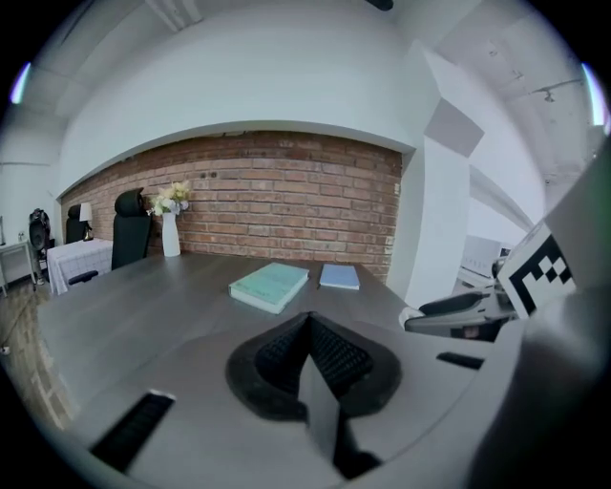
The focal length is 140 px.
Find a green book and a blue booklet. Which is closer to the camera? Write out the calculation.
Green book: pixel (270, 287), depth ≈ 40.5 cm
Blue booklet: pixel (336, 275), depth ≈ 58.7 cm
Depths: 40.5 < 58.7
Closer: green book
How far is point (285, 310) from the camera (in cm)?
35.6
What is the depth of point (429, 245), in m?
0.60
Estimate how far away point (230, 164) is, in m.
0.66
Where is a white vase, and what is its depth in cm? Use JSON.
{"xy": [173, 246], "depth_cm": 62.4}
